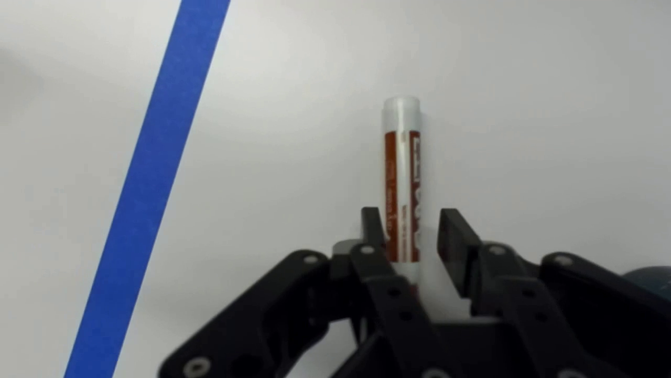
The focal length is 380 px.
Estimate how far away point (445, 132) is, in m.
0.208
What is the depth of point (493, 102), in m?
0.209
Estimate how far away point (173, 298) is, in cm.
20.5
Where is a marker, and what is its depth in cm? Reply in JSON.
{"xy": [401, 116], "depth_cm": 18.4}
